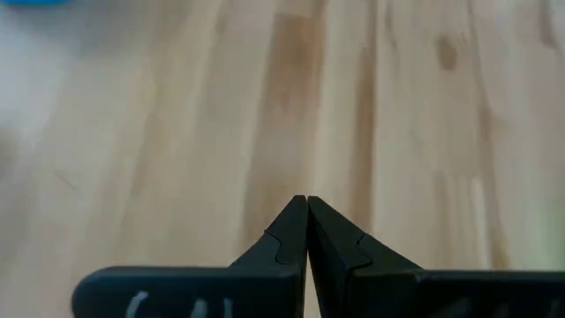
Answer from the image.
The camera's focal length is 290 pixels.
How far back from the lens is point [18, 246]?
15.6 cm

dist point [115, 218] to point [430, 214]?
20.2 cm

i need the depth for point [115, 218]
16.7 cm

